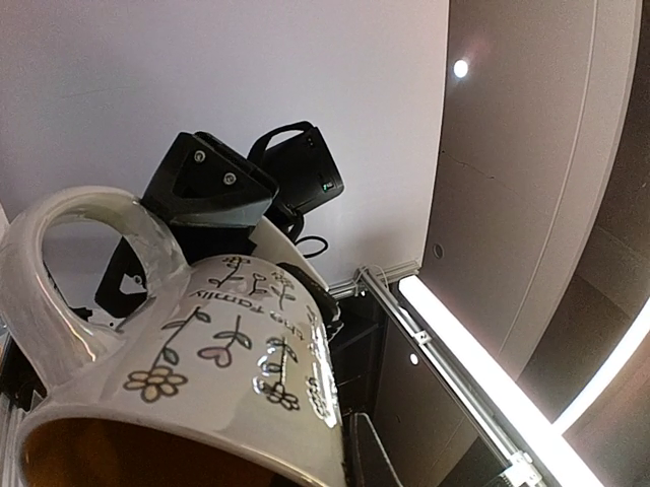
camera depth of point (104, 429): 82 mm
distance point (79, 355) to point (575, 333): 2161 mm
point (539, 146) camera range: 1541 mm
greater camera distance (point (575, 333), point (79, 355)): Point (575, 333)
